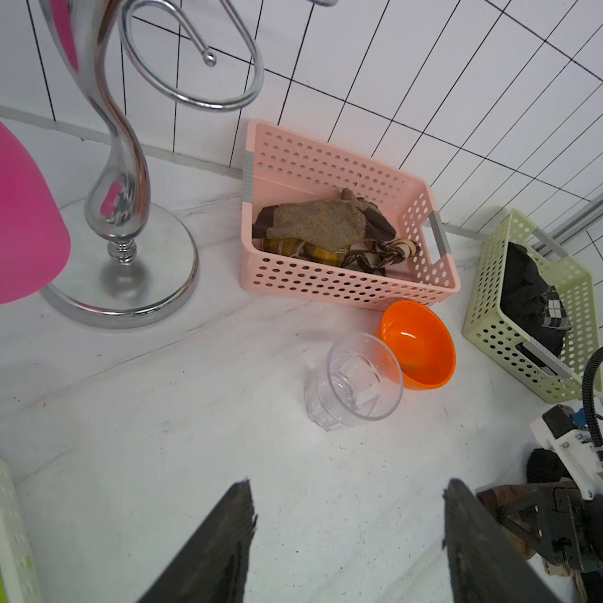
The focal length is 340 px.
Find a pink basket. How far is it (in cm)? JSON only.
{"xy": [294, 168], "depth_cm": 50.2}
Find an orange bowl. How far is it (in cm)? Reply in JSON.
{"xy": [415, 333], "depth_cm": 46.3}
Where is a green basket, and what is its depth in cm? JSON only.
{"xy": [492, 331], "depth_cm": 50.8}
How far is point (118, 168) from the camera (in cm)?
27.2
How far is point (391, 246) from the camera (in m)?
0.463
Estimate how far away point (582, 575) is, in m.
0.408
